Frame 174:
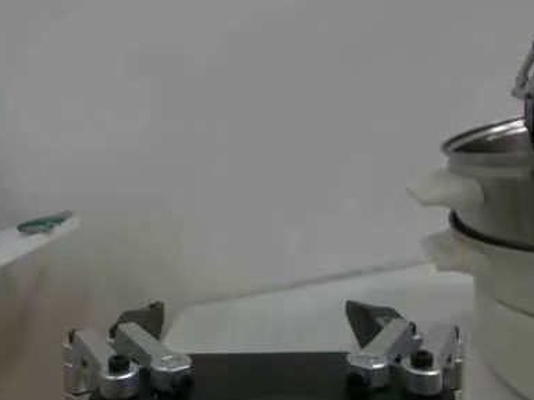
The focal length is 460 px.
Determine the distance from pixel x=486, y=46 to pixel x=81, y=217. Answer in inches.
about 28 inches
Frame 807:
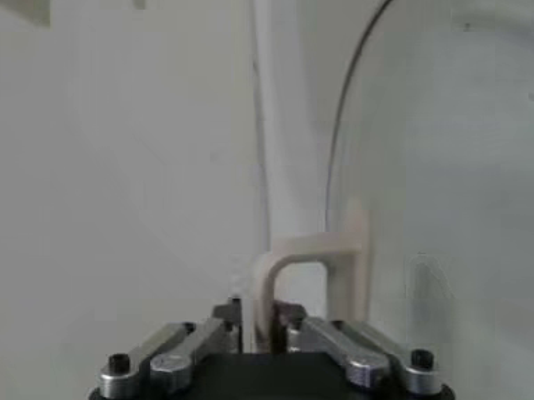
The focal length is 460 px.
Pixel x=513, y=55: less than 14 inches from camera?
yes
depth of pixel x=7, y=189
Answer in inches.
about 21 inches
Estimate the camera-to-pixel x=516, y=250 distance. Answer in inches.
about 7 inches
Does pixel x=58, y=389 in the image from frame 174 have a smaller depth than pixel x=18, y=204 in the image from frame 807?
no
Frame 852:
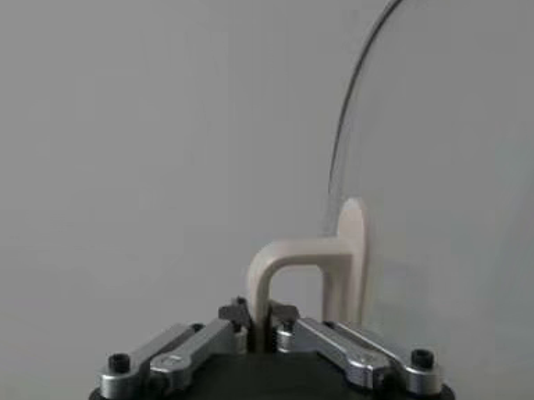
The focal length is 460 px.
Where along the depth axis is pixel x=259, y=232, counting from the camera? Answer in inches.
about 24 inches
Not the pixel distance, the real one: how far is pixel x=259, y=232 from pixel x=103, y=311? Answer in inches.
about 11 inches
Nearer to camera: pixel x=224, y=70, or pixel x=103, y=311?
pixel x=224, y=70
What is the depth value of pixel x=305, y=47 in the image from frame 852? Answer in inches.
about 22 inches
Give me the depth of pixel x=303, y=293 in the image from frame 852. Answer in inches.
about 25 inches
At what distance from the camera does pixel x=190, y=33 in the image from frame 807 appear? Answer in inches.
about 22 inches
